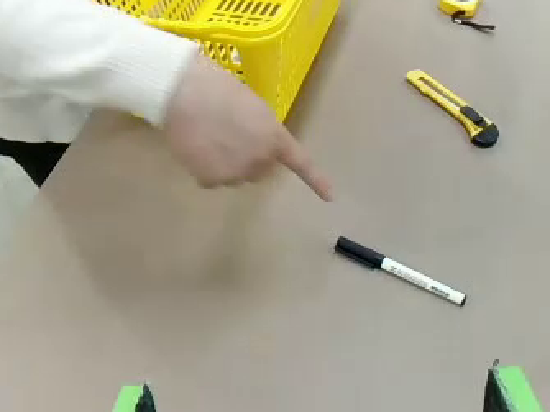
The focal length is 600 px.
(1) Checking: how far is the point at (187, 299) from my camera right now in centimetres? No need to be exact. Say it as you would aloud.
Solution: fifty-seven centimetres
(2) If you measured straight from the point at (403, 215) to the point at (146, 68) with a ruler, what would you get in centimetres? No need to be exact. Say it as you would aloud.
Solution: thirty-one centimetres
(3) What is the distance between the point at (396, 340) and the point at (363, 278), measured point to point in centimetres? No need to be exact. Say it as you would aloud.
Solution: seven centimetres
(4) Quick sanity check: the point at (396, 340) more than 40 centimetres out from the camera? Answer yes or no.
Solution: yes
(5) Measure the straight-line distance from the point at (84, 384) to the point at (457, 206). In centimetres, please. No need to be exact. Say it as you would aloud.
Solution: forty-one centimetres
